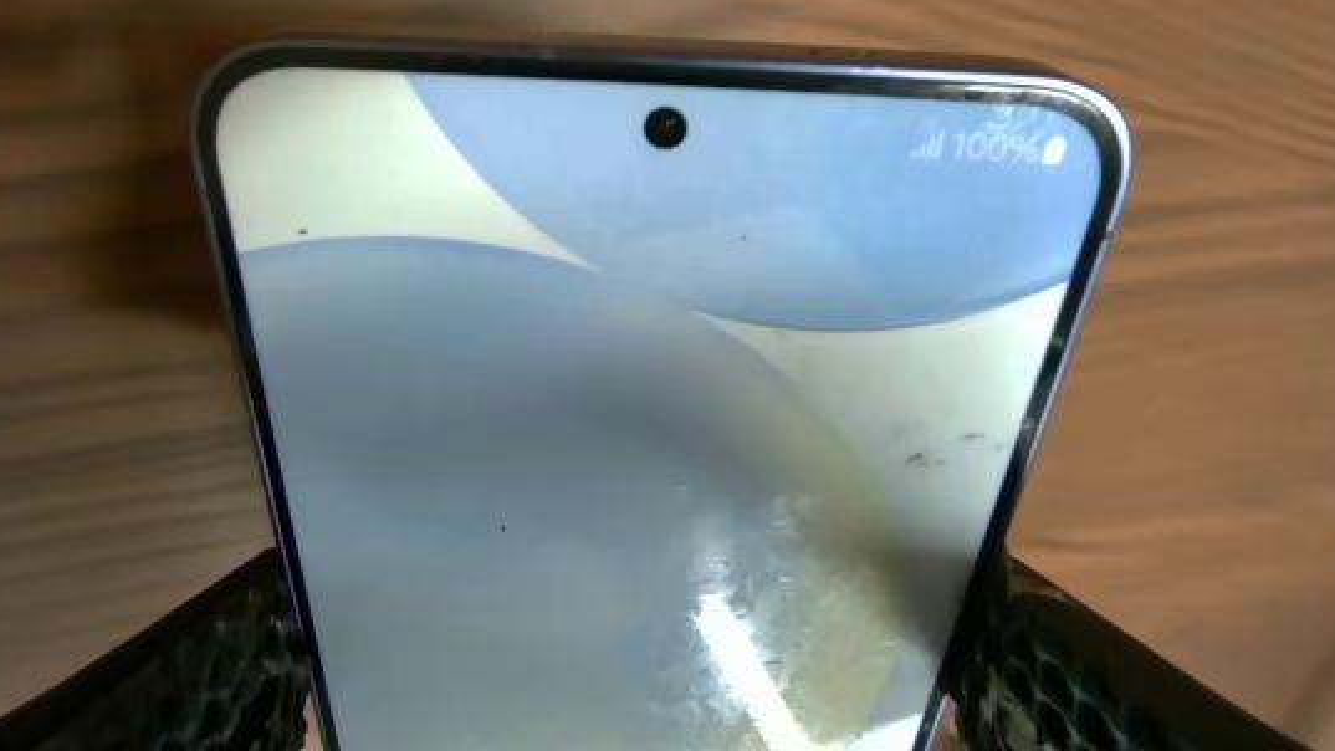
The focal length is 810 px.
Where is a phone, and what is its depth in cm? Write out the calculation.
Position in the image: (660, 289)
Edges: (247, 395), (1052, 395)
Span in pixels = 1052 - 247 = 805 px
Actual span: about 7.4 cm
Depth = focal length * actual span / span in pixels = 810 * 7.4 / 805 = 7.4 cm
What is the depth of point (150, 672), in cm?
6.3
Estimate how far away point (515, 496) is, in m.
0.080
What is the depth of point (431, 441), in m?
0.077
